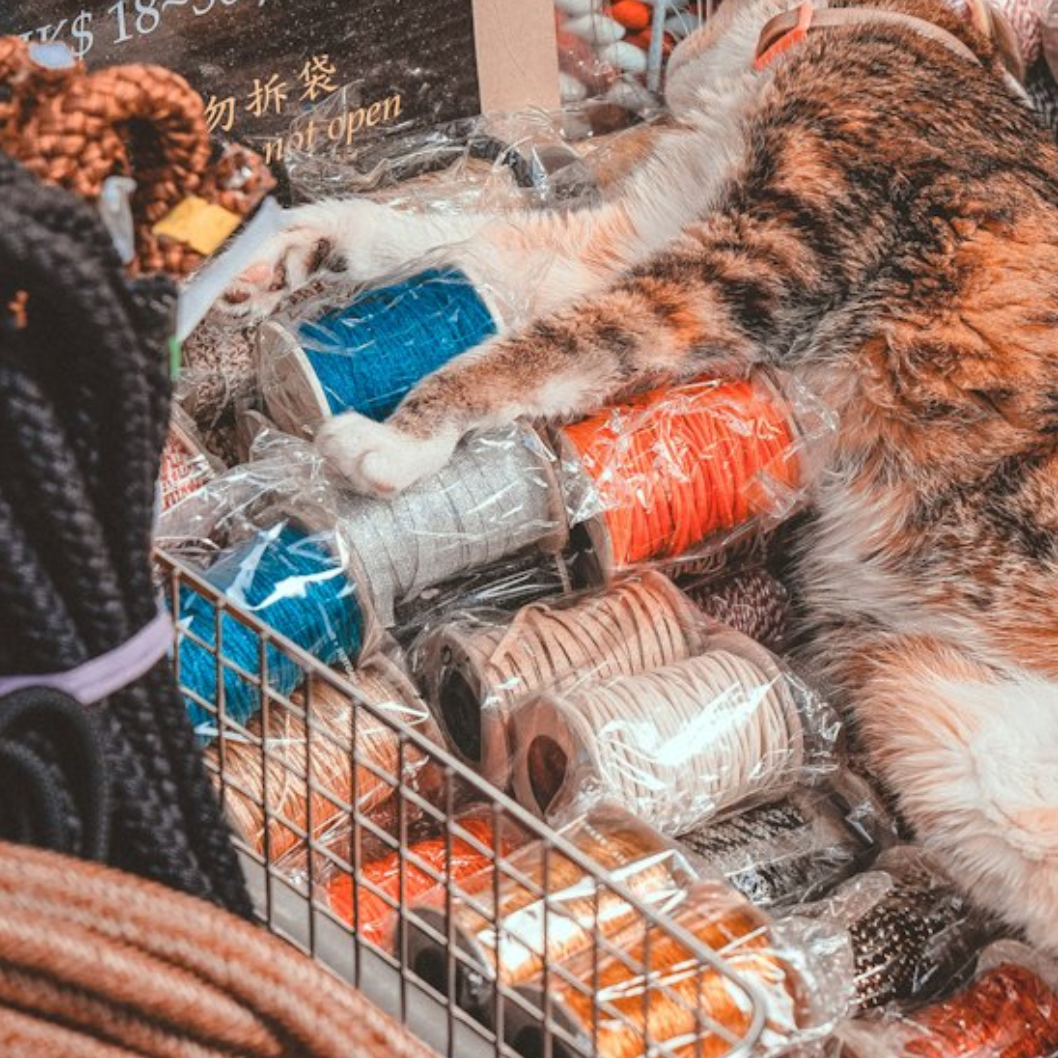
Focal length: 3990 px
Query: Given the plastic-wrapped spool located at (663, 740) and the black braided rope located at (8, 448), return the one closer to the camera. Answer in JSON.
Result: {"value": "black braided rope"}
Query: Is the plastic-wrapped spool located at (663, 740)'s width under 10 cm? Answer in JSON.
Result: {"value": true}
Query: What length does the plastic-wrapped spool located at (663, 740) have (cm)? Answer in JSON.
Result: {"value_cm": 9.3}
